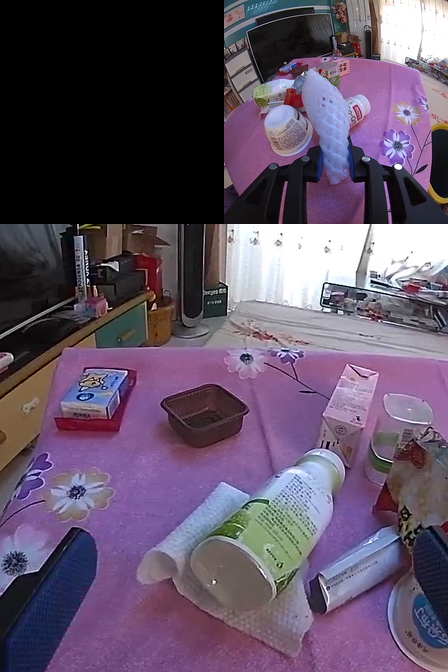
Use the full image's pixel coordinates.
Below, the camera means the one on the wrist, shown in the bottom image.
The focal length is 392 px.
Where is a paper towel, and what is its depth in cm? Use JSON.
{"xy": [247, 617], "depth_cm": 22.0}
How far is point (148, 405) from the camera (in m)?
0.42
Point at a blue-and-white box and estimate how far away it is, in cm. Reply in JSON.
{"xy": [96, 398], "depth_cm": 37.6}
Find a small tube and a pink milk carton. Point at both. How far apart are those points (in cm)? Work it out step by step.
Small tube: pixel (358, 570), depth ≈ 23.7 cm
Pink milk carton: pixel (349, 405), depth ≈ 35.5 cm
Gap in the image plane ≈ 11.6 cm
Depth gap = 35.5 - 23.7 = 11.8 cm
Total distance = √(gap in the image plane² + depth gap²) = √(11.6² + 11.8²) = 16.5 cm
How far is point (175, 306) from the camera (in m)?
2.46
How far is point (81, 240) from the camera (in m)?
1.63
